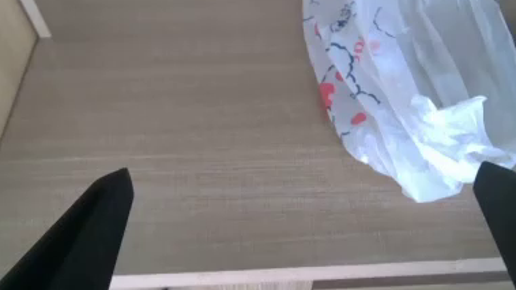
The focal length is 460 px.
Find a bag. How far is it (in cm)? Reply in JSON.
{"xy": [460, 115], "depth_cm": 32.9}
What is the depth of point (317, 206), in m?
0.416
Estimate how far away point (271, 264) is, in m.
0.385
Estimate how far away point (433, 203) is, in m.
0.418
